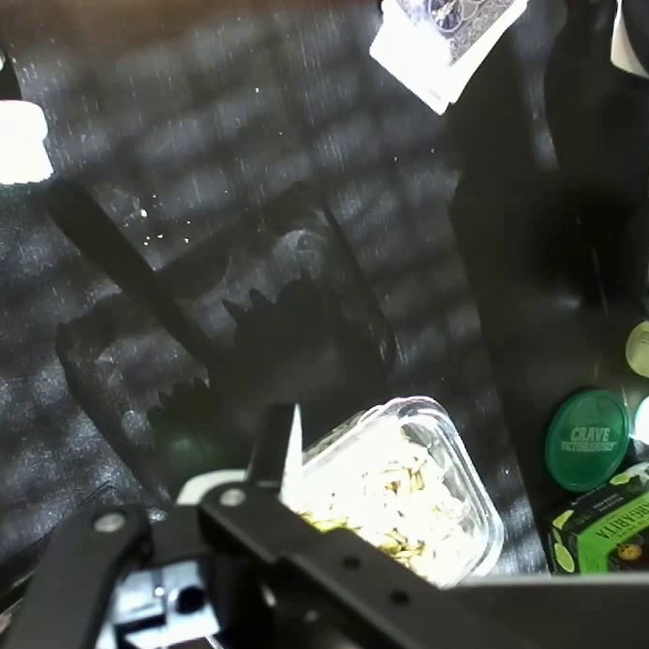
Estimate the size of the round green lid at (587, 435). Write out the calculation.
Actual size ≈ 8.7 cm
Edge pixels: (587, 388), (587, 492)
Size in the image = 492 - 388 = 104 px
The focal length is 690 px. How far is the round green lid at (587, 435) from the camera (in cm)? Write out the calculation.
Depth = focal length × actual size / size in the image = 690 × 8.7 / 104 = 57.7 cm
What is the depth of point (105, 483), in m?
0.398
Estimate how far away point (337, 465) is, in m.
0.402
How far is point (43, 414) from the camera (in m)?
0.375
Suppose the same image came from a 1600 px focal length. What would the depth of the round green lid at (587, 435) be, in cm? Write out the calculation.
Depth = focal length × actual size / size in the image = 1600 × 8.7 / 104 = 133.8 cm
